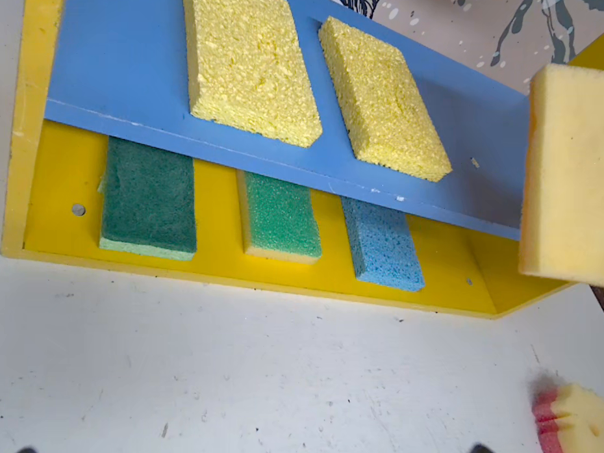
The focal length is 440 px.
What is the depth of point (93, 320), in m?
0.30
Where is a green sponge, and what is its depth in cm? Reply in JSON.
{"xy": [147, 185], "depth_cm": 33.6}
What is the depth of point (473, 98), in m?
0.43
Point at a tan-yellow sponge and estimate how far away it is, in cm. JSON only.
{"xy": [251, 90], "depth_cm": 23.9}
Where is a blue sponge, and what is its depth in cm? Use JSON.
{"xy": [380, 242], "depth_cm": 43.8}
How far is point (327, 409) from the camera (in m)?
0.35
